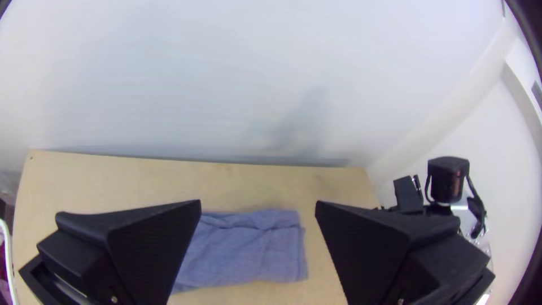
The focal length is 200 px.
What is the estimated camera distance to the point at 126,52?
0.729 ft

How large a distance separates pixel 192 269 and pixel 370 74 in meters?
0.58

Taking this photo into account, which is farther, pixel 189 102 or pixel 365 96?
pixel 365 96

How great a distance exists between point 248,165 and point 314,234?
0.855 feet

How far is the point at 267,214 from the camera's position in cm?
44.3

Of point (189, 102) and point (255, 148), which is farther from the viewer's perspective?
point (255, 148)

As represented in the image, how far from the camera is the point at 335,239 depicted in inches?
3.24

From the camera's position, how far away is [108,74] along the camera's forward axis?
238 mm

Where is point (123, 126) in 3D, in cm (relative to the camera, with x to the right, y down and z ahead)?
(-28.7, -6.3, 34.3)

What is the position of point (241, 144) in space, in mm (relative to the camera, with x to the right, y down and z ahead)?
(-40, -32, 513)

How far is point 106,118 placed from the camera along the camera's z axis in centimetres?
31.0

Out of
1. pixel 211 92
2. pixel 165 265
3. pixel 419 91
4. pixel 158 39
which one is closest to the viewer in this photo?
pixel 165 265

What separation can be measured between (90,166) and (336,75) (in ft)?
1.98

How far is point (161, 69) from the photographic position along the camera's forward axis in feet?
0.90

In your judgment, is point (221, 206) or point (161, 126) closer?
point (161, 126)

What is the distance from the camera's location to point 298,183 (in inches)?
21.96

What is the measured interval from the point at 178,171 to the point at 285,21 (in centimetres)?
38.2

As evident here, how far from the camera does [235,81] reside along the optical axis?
1.119ft

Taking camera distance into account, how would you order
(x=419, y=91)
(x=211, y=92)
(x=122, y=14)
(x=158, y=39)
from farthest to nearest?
(x=419, y=91) > (x=211, y=92) > (x=158, y=39) > (x=122, y=14)

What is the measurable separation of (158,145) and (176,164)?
0.06 metres

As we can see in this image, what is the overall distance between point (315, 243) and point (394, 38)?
0.55 meters

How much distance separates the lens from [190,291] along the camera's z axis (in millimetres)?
293

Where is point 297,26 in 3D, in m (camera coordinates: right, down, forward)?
(0.066, -0.215, 0.266)
